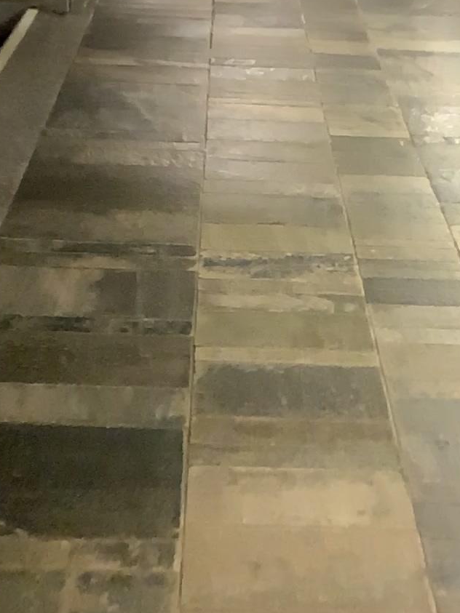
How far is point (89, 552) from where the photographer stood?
87.4 inches

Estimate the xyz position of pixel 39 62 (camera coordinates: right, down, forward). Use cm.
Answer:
(-80, -103, 480)

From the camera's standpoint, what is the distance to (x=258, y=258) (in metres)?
3.29

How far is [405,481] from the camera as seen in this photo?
2.43 meters

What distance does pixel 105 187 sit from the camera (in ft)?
12.1

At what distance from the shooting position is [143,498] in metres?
2.37

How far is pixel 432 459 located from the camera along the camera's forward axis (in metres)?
2.50

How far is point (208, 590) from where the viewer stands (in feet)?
7.03

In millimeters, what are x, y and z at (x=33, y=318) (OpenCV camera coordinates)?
(-494, 27, 2956)

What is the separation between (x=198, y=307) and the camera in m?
3.03

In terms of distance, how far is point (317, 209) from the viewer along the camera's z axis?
11.8 ft
